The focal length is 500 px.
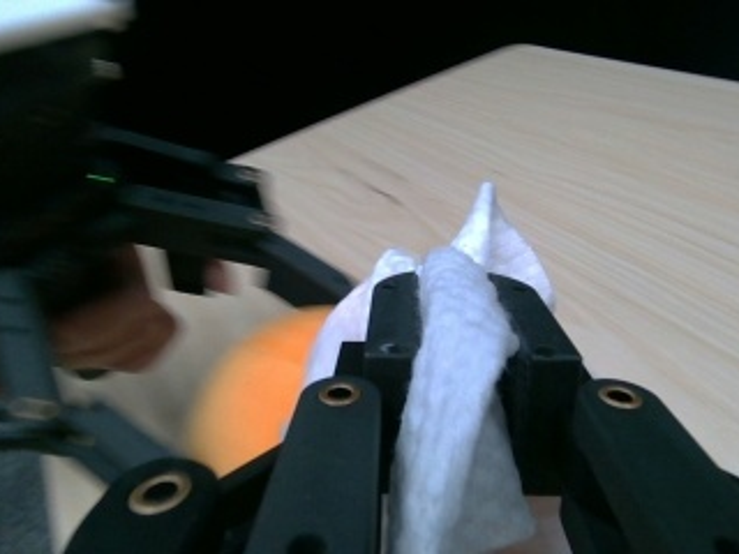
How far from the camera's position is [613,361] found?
0.773 ft

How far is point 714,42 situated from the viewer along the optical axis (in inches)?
51.35

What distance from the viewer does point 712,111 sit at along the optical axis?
40.5cm

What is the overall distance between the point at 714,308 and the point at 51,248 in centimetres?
28.9

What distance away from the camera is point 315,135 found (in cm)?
51.8

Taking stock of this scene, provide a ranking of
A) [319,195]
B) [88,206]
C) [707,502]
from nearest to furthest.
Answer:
[707,502], [88,206], [319,195]

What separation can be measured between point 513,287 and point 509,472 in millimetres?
34

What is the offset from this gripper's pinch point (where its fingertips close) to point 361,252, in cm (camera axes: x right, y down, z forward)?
(-2.0, -2.3, 23.3)

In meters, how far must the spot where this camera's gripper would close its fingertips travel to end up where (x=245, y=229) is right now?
0.081

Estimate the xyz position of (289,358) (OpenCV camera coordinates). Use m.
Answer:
(-0.019, 0.020, 0.125)

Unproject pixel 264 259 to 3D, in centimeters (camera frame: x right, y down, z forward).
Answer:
(-3.5, -0.6, 16.9)

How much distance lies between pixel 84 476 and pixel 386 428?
23.3 centimetres

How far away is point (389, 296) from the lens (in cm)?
9.2

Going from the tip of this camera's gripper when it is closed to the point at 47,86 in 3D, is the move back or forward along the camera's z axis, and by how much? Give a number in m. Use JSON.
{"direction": "forward", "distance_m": 0.026}

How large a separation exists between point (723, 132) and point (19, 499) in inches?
52.45

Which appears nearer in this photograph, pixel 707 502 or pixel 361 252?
pixel 707 502

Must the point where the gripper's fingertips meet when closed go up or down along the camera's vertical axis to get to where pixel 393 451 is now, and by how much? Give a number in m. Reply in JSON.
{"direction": "down", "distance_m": 0.019}

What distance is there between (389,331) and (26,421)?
96mm

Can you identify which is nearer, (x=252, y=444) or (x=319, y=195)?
(x=252, y=444)

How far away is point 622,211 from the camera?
324mm

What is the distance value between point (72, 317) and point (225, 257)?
0.059 meters

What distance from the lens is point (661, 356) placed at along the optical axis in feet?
0.761

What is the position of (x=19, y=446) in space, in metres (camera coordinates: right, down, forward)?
(-0.083, 0.040, 0.124)

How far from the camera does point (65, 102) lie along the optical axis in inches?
5.65

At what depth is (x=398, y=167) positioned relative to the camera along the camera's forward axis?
0.432 meters

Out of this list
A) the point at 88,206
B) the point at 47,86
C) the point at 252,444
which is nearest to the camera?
the point at 252,444

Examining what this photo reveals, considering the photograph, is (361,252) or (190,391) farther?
(361,252)
